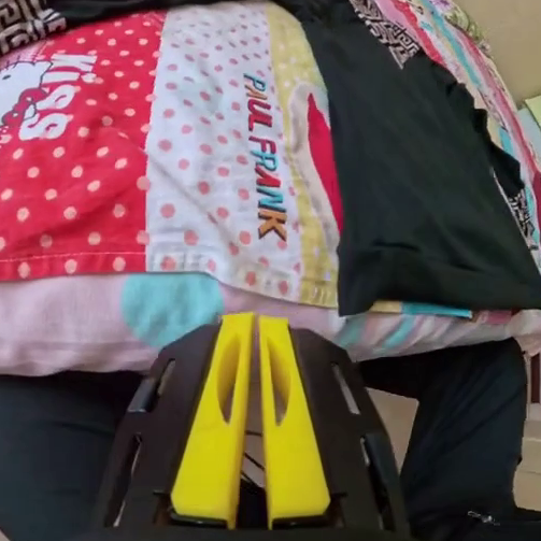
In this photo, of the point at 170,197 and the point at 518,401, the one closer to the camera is the point at 170,197.
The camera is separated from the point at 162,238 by 0.175 m.
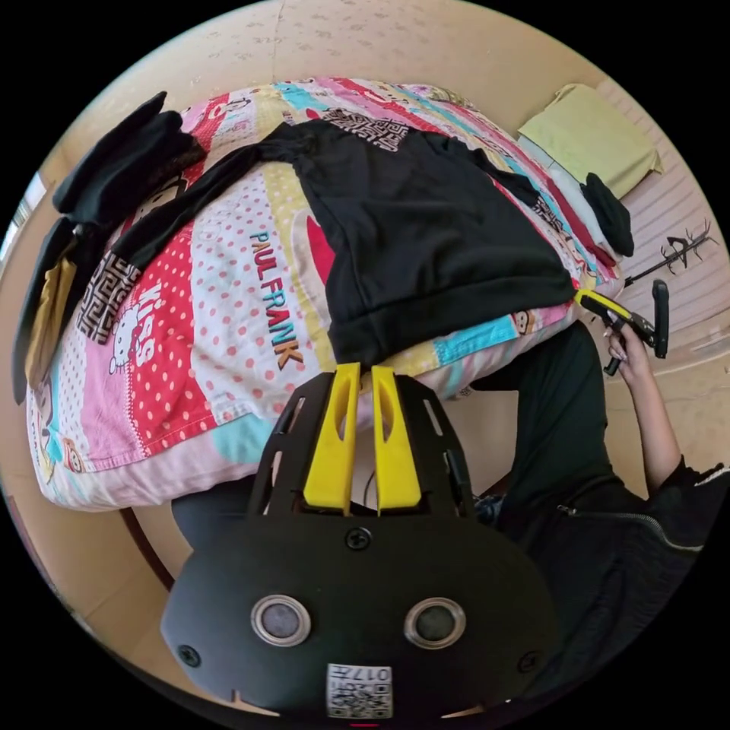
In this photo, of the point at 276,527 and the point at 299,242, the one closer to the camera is the point at 276,527.
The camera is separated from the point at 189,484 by 0.168 m.
